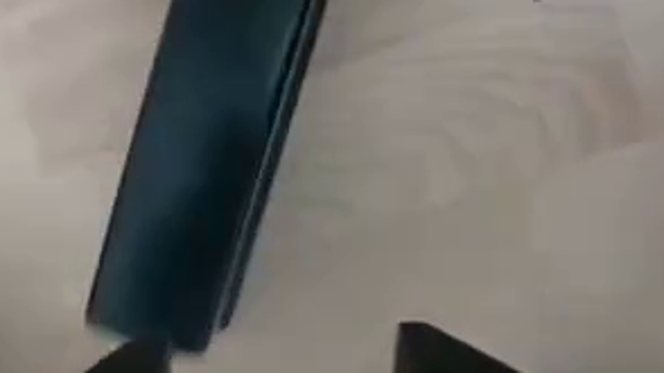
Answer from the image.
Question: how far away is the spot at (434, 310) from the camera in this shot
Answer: About 8.9 inches

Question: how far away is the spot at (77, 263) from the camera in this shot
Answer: About 8.6 inches

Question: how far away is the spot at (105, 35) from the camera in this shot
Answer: About 8.3 inches

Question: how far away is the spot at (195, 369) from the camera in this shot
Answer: About 8.8 inches

